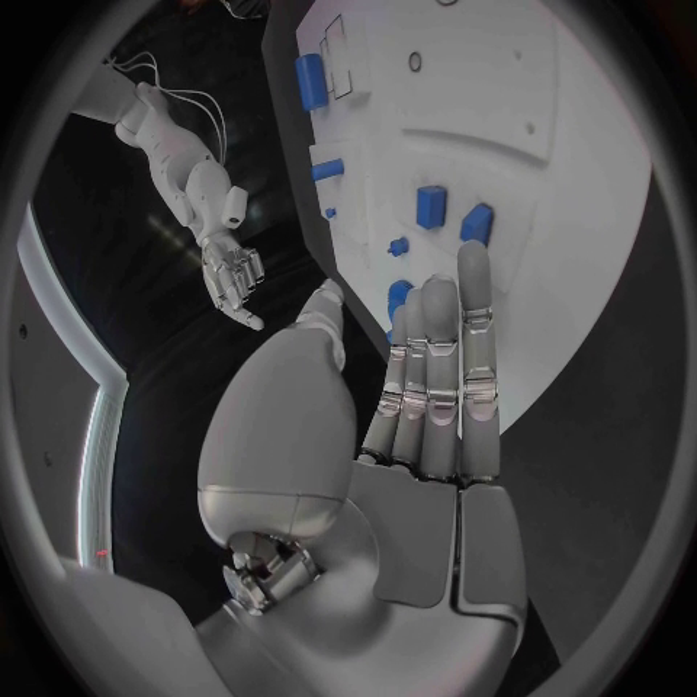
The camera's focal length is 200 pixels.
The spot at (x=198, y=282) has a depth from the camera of 89.4 cm.
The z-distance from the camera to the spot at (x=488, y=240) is 10.0 cm.
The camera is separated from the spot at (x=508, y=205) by 7.8 cm.
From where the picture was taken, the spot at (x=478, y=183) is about 8.9 cm away.
